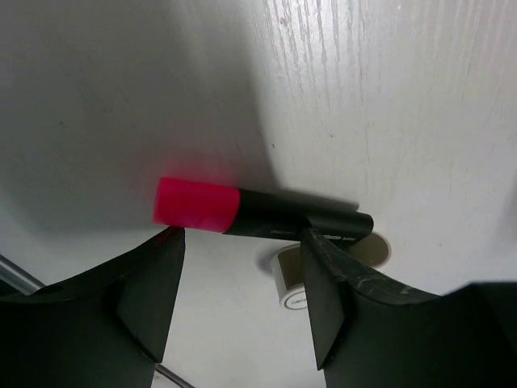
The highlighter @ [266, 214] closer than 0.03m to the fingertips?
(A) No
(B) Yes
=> B
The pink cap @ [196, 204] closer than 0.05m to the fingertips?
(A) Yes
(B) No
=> A
